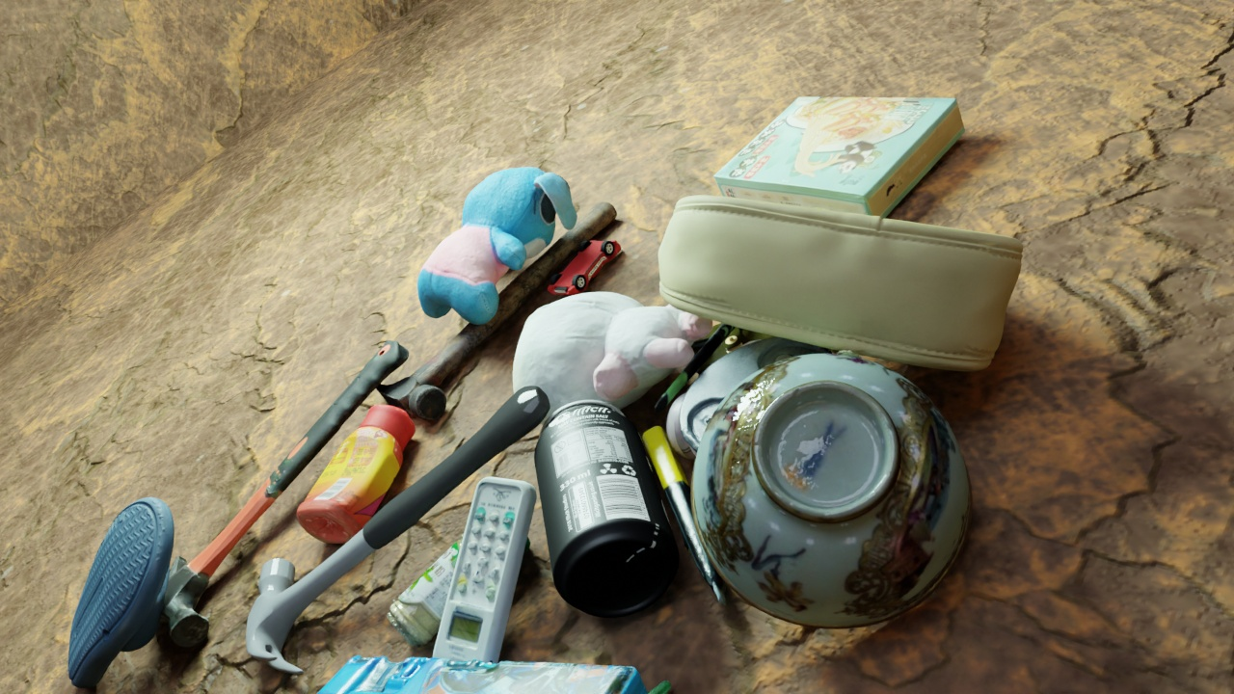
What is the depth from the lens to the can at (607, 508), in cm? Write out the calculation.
Edge pixels: (587, 400), (626, 615)
Actual size across the view ≈ 14.9 cm
Size in pixels = √((626 - 587)² + (615 - 400)²) = 219 px
Focal length ≈ 880 px
Distance = focal length · actual size / size in pixels = 880 · 14.9 / 219 = 59.9 cm
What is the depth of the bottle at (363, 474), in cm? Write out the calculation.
Edge pixels: (404, 411), (316, 538)
Actual size across the view ≈ 14.0 cm
Size in pixels = √((404 - 316)² + (538 - 411)²) = 155 px
Distance = focal length · actual size / size in pixels = 880 · 14.0 / 155 = 79.5 cm
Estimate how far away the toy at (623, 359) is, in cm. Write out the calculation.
Edge pixels: (516, 344), (709, 332)
Actual size across the view ≈ 15.4 cm
Size in pixels = √((709 - 516)² + (344 - 332)²) = 193 px
Distance = focal length · actual size / size in pixels = 880 · 15.4 / 193 = 70.2 cm
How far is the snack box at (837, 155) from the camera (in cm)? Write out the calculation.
Edge pixels: (714, 177), (962, 122)
Actual size across the view ≈ 24.5 cm
Size in pixels = √((962 - 714)² + (177 - 122)²) = 254 px
Distance = focal length · actual size / size in pixels = 880 · 24.5 / 254 = 84.9 cm
